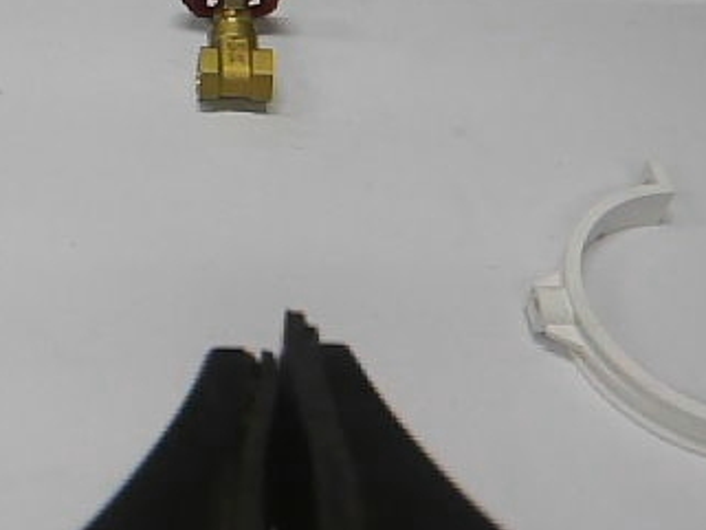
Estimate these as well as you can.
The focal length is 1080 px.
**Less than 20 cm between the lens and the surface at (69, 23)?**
no

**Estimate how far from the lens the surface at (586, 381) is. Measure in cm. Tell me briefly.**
Approximately 42.3 cm.

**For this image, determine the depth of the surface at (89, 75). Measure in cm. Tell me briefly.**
48.9 cm, roughly.

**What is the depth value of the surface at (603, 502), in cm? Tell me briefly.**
Somewhere near 39.2 cm.

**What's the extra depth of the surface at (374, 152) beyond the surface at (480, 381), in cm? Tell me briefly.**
Looks like 7.1 cm.

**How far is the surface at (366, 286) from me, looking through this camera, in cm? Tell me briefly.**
I'd estimate 43.6 cm.

